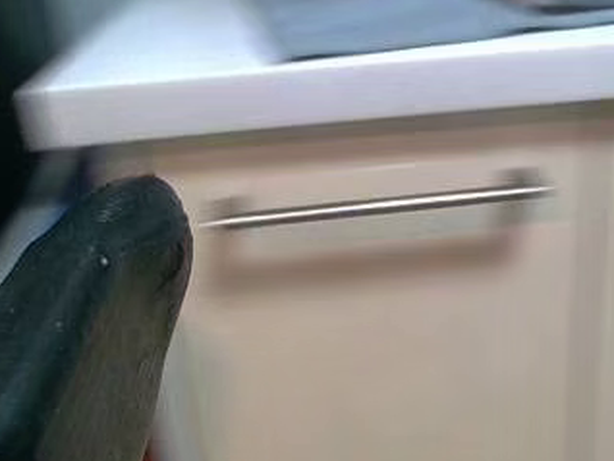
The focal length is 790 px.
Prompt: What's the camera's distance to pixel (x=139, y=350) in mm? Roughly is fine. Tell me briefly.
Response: Measured from the camera, pixel (x=139, y=350) is 84 mm away.

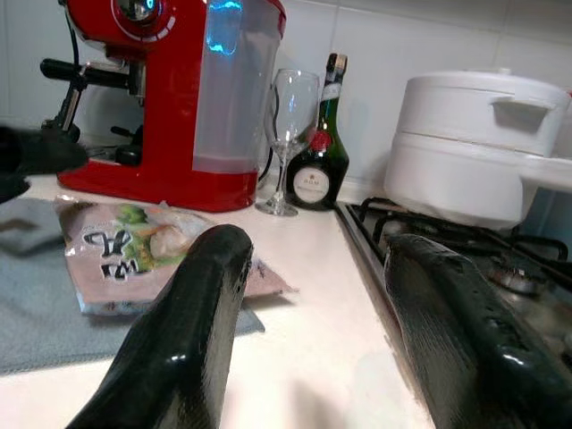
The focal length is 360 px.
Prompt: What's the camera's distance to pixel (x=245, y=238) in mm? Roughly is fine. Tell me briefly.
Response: Measured from the camera, pixel (x=245, y=238) is 99 mm away.

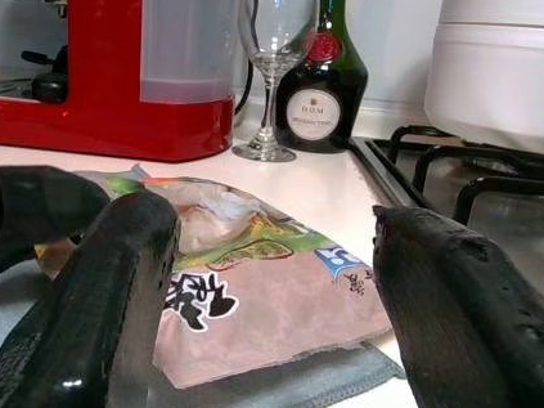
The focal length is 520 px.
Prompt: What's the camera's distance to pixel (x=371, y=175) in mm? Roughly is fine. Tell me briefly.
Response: Measured from the camera, pixel (x=371, y=175) is 509 mm away.

